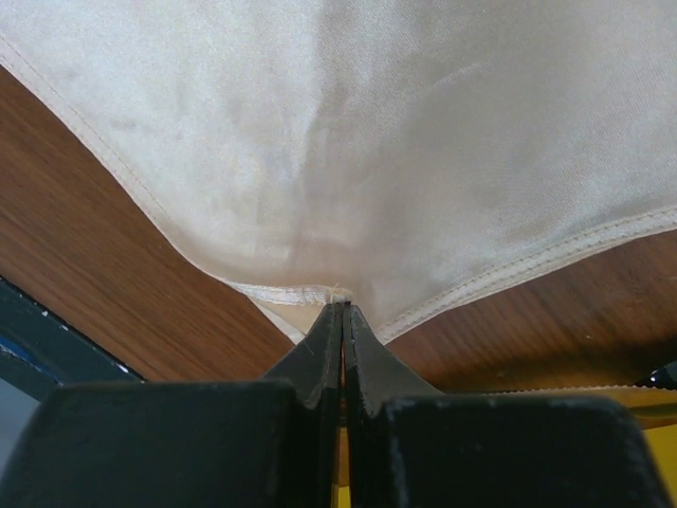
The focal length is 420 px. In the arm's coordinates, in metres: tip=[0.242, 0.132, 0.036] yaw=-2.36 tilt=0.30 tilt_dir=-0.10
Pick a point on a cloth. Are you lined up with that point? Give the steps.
Cloth: pixel (407, 158)
Going straight down, the gripper lands at: (354, 272)
Offset right in the image ≈ 0.017 m
Offset up in the image ≈ 0.048 m
Image right, in the arm's axes = (cos(yaw), sin(yaw)) = (cos(-2.36), sin(-2.36)) = (-0.710, -0.704)
Image up, in the arm's axes = (-sin(yaw), cos(yaw)) = (0.704, -0.710)
Move = offset right * image right + offset up * image up = 0.017 * (-0.710, -0.704) + 0.048 * (0.704, -0.710) = (0.022, -0.046) m
Target = tip + move = (0.242, 0.132) + (0.022, -0.046) = (0.264, 0.086) m
Length of the move = sqrt(0.022^2 + (-0.046)^2) = 0.051 m
Lined up (within 0.02 m)? 0.051 >= 0.02, so no
